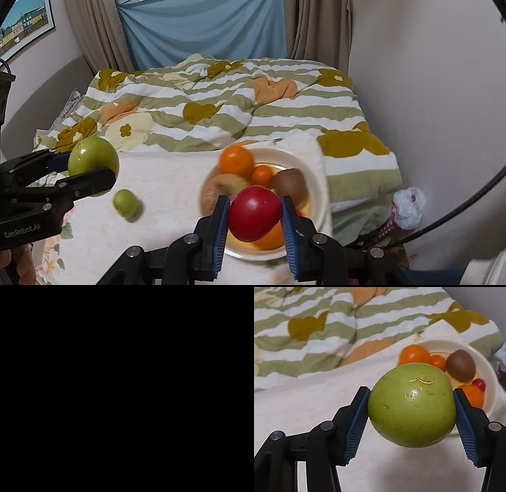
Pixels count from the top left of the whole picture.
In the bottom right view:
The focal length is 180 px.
Input: For my depth test, please say which of the spot at (x=500, y=371) and the green apple at pixel (x=412, y=404) is the farther object.
Output: The spot at (x=500, y=371).
Input: Where along the depth axis is the spot at (x=498, y=397), counting from the camera, in centimetres?
Output: 30.4 centimeters.
Input: Work out how far the spot at (x=487, y=297) is from the green apple at pixel (x=412, y=404). Give it in centimetres.
Output: 91.9 centimeters.
Input: Looking at this photo, what's the depth of the spot at (x=442, y=355), in centimetres?
Output: 35.8 centimeters.
Input: How far into the scene is the spot at (x=480, y=308), counting from the camera, in centimetres?
Output: 78.6 centimeters.
Input: Can you measure the spot at (x=480, y=308) to the spot at (x=505, y=343), in centimetres?
Output: 24.6 centimeters.
